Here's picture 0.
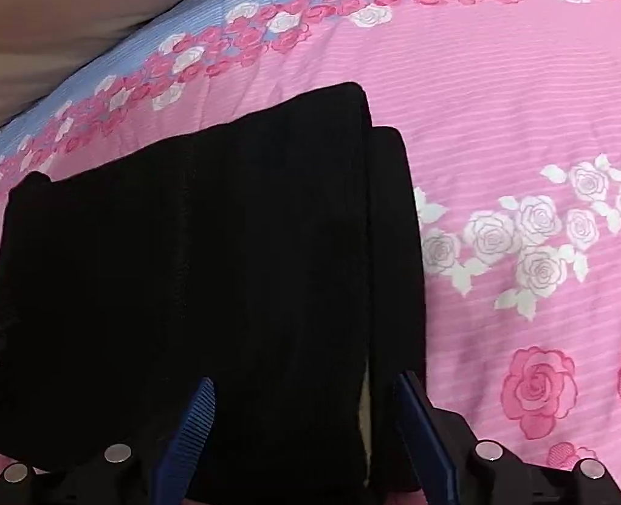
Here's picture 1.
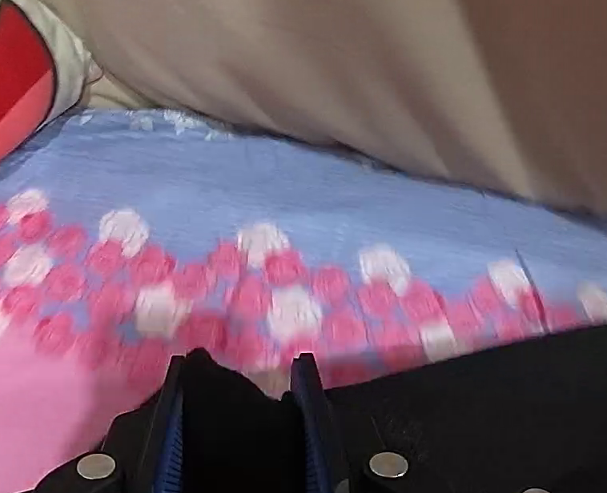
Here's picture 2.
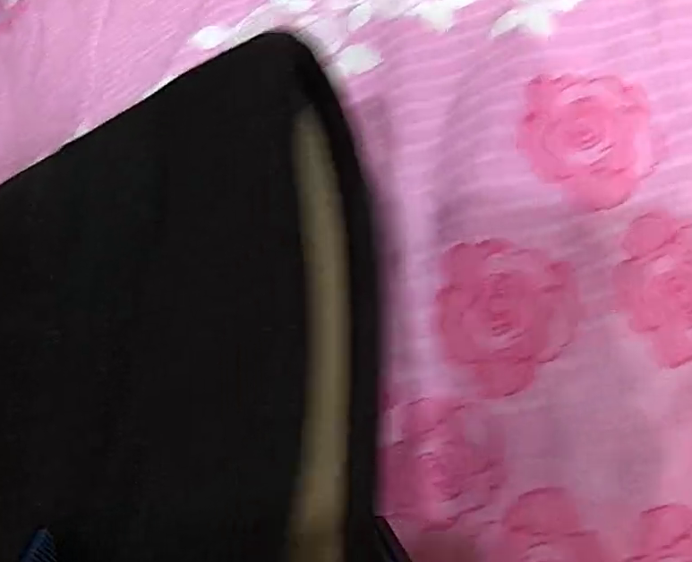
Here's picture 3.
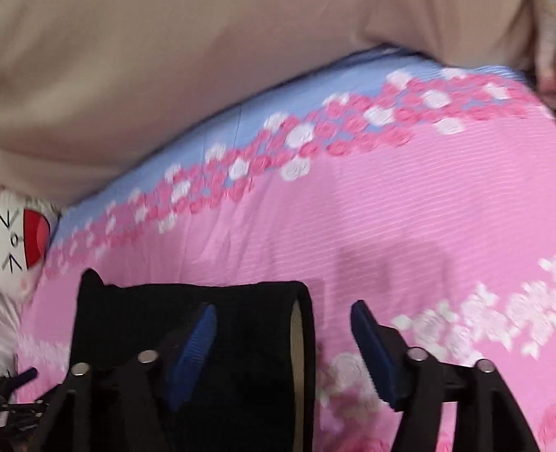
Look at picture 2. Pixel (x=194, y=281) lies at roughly 13 cm from the camera.
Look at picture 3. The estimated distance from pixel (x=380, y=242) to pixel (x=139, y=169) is 50 cm.
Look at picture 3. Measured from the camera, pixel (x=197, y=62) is 28 cm away.
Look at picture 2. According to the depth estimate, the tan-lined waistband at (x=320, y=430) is 11 cm from the camera.
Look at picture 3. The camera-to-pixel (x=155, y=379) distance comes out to 7 cm.
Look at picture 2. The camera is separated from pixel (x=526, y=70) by 14 cm.
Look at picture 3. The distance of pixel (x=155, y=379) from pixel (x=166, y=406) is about 1 cm.
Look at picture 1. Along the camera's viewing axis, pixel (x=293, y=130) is 39 cm out.
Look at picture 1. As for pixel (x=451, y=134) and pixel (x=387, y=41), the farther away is pixel (x=451, y=134).
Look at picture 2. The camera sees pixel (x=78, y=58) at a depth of 25 cm.
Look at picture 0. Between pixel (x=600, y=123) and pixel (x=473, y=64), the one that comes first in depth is pixel (x=600, y=123).
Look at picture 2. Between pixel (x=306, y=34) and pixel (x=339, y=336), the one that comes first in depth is pixel (x=339, y=336).
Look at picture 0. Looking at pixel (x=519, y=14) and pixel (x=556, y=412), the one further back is pixel (x=519, y=14).
